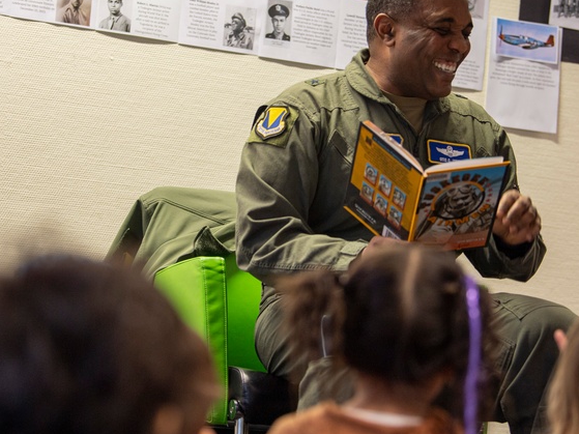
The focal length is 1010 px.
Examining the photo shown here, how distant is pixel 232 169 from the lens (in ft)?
8.92

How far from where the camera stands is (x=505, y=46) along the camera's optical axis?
9.58 feet

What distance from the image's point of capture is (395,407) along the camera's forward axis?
4.17ft

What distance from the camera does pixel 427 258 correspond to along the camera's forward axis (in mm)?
1331

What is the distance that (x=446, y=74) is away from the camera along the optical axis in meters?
2.34

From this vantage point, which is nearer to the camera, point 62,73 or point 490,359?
point 490,359

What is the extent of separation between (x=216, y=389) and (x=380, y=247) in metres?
0.68

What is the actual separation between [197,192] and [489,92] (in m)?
0.96

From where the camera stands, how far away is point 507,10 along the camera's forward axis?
2933 millimetres

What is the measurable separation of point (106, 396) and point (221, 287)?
4.27 ft

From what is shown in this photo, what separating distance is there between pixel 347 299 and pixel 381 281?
0.20ft

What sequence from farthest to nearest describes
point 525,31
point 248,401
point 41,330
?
point 525,31 > point 248,401 > point 41,330

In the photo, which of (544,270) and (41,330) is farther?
(544,270)

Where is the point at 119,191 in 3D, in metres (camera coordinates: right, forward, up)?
(-0.44, 2.61, 0.07)

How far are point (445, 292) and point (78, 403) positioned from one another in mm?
645

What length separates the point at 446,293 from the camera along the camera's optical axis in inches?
51.8

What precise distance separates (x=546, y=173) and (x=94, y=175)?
131cm

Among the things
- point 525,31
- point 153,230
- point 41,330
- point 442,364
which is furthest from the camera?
point 525,31

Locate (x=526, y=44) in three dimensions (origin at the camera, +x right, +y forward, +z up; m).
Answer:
(0.69, 2.94, 0.50)

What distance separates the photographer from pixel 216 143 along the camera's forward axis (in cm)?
270

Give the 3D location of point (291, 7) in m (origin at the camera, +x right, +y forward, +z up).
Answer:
(0.01, 2.74, 0.57)

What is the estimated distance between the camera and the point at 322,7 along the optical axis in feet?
9.09

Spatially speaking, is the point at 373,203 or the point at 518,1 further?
the point at 518,1
